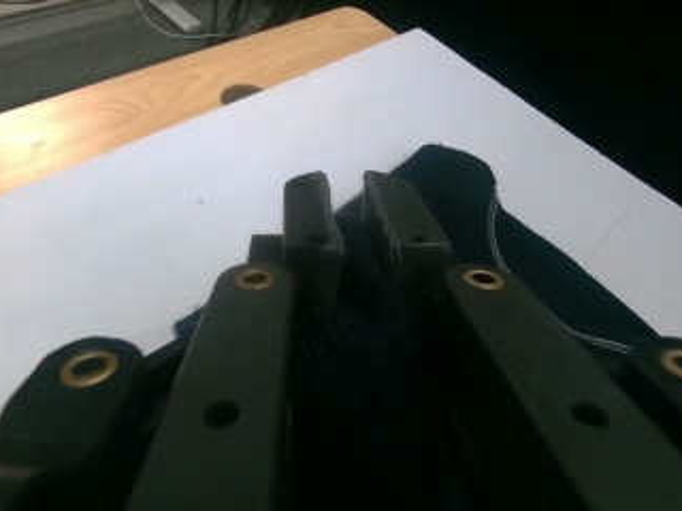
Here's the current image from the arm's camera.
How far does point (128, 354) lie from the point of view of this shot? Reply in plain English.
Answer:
In camera coordinates, point (128, 354) has a depth of 66 millimeters.
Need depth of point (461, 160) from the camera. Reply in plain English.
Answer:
Measured from the camera, point (461, 160) is 383 millimeters away.
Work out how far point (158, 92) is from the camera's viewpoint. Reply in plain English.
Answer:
The range from the camera to point (158, 92) is 406 millimeters.
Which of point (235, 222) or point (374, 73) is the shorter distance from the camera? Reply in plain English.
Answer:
Comparing point (235, 222) and point (374, 73), the smaller distance from the camera belongs to point (235, 222).
